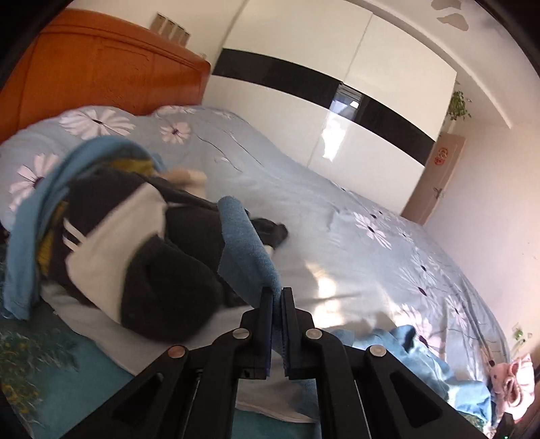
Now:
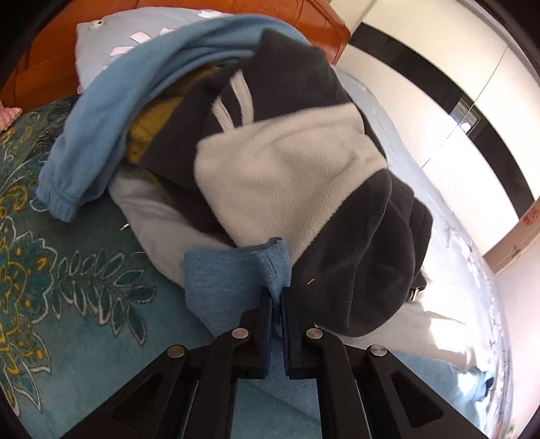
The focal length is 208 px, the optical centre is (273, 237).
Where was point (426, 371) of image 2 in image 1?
hidden
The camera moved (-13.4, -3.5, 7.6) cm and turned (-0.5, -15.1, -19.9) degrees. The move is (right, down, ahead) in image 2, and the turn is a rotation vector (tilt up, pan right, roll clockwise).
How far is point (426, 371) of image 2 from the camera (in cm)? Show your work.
Match in image 1: hidden, so can't triangulate
Depth by eye ~ 15.0 cm
